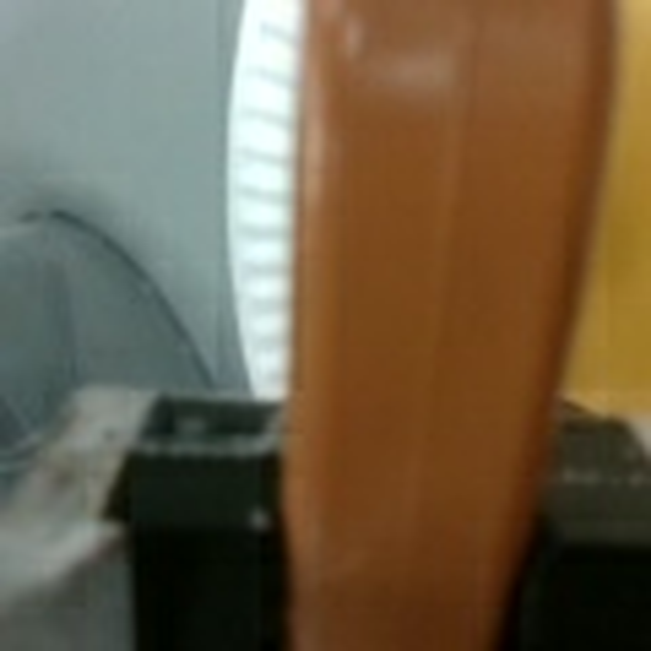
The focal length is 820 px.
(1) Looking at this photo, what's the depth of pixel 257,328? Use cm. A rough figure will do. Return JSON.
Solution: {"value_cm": 20}
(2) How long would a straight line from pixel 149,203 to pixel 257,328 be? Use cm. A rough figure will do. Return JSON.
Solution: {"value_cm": 8}
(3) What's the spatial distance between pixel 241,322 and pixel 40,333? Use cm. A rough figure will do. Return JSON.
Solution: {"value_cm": 13}
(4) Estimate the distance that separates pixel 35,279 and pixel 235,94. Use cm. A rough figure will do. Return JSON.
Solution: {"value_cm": 15}
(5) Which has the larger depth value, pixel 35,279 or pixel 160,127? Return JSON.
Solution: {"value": "pixel 35,279"}
